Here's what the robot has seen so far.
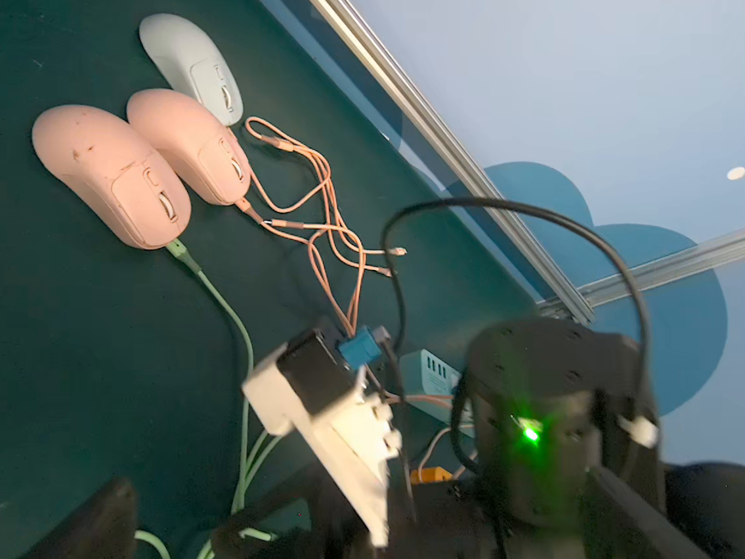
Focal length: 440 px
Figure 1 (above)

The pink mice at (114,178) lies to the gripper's left.
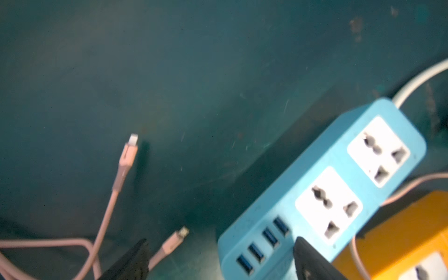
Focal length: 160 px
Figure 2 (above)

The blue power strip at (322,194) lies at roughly 3.9in from the camera.
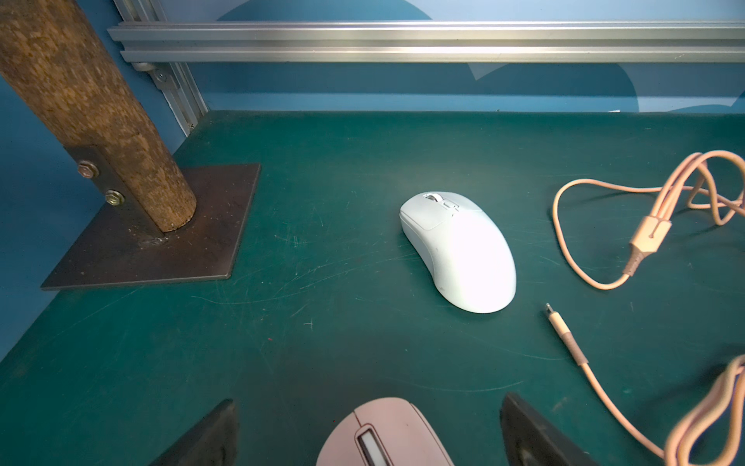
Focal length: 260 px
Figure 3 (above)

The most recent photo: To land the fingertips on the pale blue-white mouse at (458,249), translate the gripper 2.6in to the right, 0.2in up and 4.1in forward.
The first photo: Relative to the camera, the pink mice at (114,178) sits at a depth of 10.9in.
